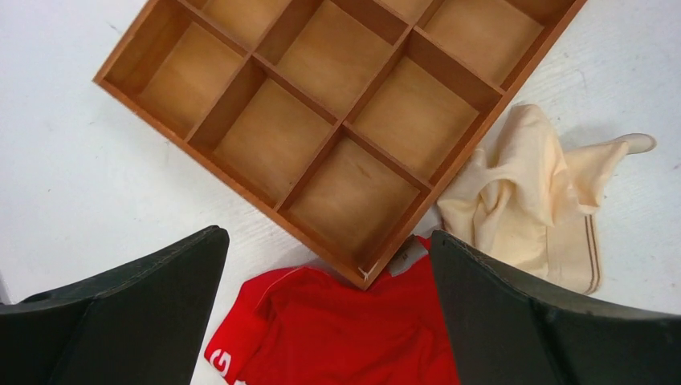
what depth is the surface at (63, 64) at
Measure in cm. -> 31.5
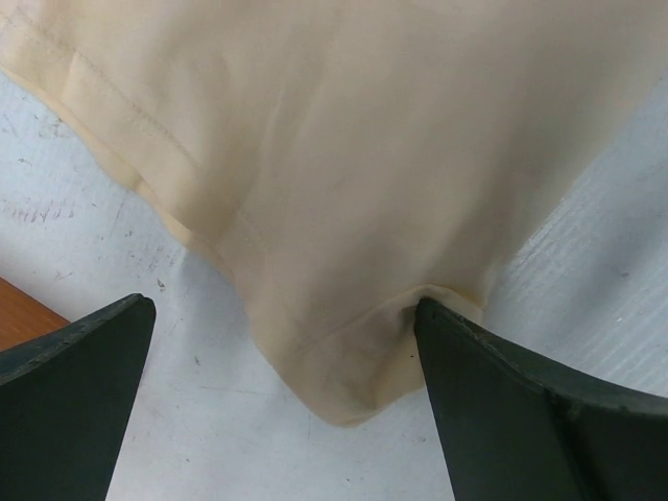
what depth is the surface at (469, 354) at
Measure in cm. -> 10.5
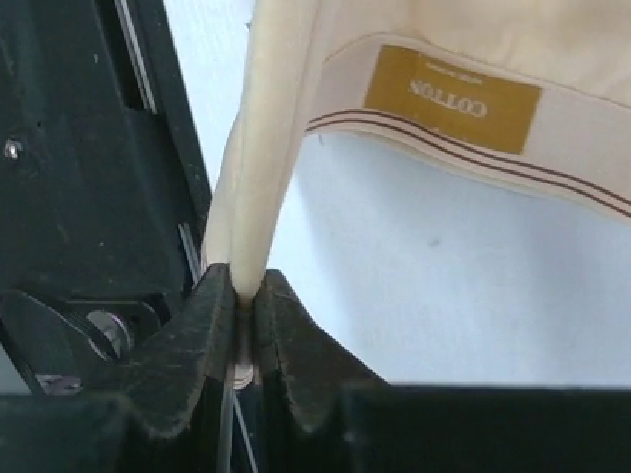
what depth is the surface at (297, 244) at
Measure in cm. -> 27.8
